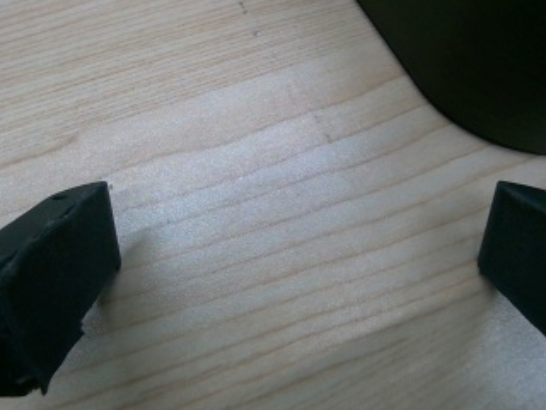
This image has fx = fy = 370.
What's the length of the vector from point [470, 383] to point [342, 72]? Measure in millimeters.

Roughly 92 millimeters.

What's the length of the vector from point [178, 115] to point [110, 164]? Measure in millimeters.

Roughly 24 millimeters.

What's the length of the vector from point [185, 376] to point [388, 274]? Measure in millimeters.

Roughly 54 millimeters.

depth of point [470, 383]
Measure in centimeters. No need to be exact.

I'd estimate 8 centimeters.

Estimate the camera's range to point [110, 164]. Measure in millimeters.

103 millimeters or so.

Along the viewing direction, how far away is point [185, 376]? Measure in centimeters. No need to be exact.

8 centimeters.

